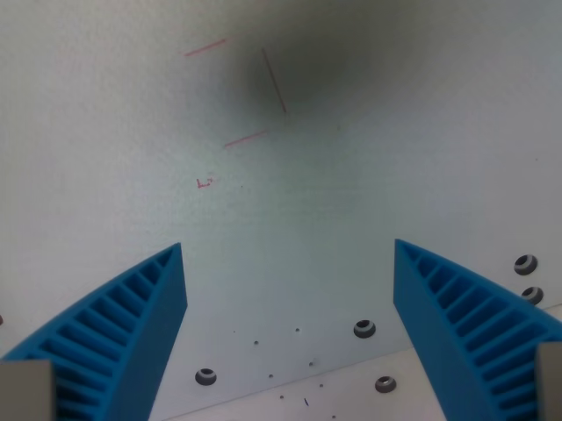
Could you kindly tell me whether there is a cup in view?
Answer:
No, there is no cup in view.
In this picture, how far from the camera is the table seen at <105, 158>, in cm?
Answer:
About 29.4 cm.
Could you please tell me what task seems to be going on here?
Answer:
No clear task; the gripper is empty
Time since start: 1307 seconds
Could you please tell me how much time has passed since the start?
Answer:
1307 seconds
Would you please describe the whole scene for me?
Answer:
Two blue ridged gripper fingers reach in from the lower left and lower right over a pale, mostly bare surface. The surface has a few thin red marks, some small dark specks and a dark shadow near the top. Several dark round holes or fittings appear toward the bottom and right, near a seam that runs at a slant.
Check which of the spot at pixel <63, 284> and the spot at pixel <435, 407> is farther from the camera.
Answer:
The spot at pixel <435, 407>, it's more distant.
